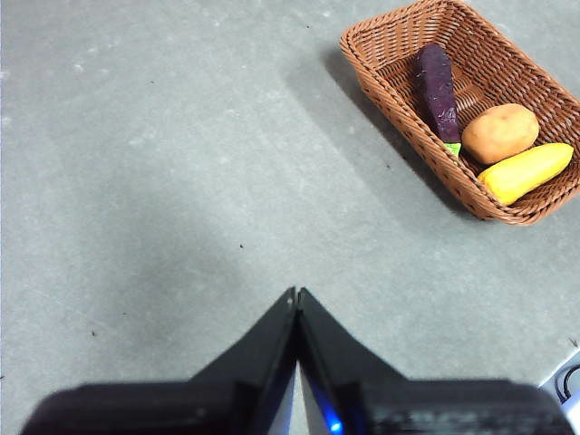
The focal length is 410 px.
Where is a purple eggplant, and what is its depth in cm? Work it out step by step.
Pixel: (438, 87)
Edge pixels: (421, 96), (453, 91)
Apparent size = √((453 − 421)² + (96 − 91)²) = 32 px
Actual size ≈ 3.5 cm
Distance from the camera = focal length × actual size ÷ apparent size = 410 × 3.5 ÷ 32 = 44.8 cm
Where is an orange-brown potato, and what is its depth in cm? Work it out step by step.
Pixel: (499, 131)
Edge pixels: (488, 108), (512, 156)
Apparent size = √((512 − 488)² + (156 − 108)²) = 54 px
Actual size ≈ 5.9 cm
Distance from the camera = focal length × actual size ÷ apparent size = 410 × 5.9 ÷ 54 = 44.8 cm
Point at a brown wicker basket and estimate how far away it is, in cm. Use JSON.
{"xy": [380, 47], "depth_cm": 51.2}
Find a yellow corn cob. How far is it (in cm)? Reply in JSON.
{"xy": [526, 172], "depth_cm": 42.0}
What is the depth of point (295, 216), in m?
0.43
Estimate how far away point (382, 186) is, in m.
0.45
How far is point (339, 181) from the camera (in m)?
0.45
